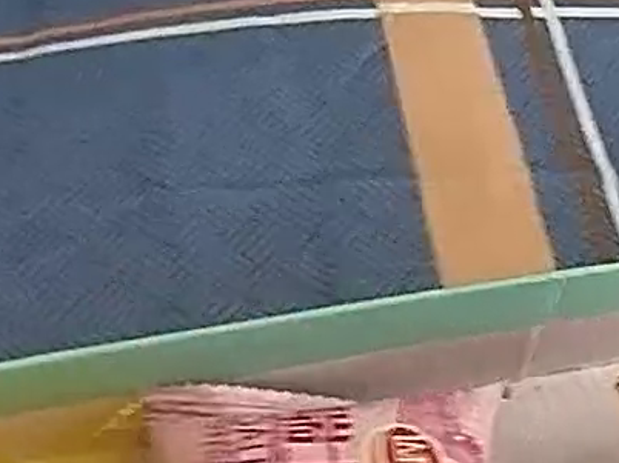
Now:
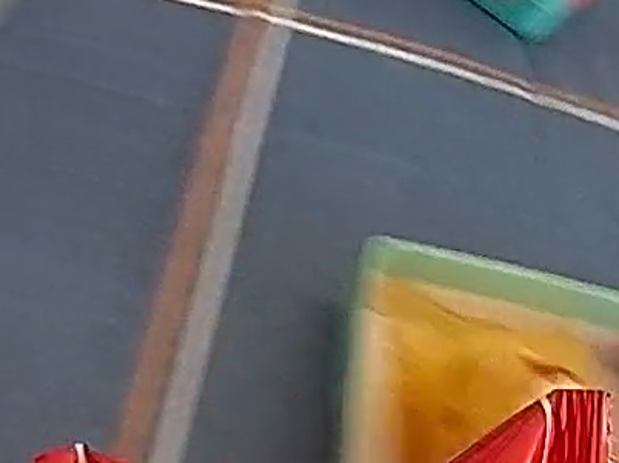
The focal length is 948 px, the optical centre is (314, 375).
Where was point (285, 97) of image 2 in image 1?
out of view
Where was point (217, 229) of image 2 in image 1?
out of view
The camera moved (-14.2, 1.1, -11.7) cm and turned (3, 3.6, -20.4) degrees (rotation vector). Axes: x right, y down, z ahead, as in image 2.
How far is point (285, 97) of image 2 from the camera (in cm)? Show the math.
Match in image 1: out of view, so can't triangulate
Depth by eye ≈ 30.6 cm
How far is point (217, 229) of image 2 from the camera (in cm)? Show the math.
Match in image 1: out of view, so can't triangulate
Depth by eye ≈ 27.6 cm
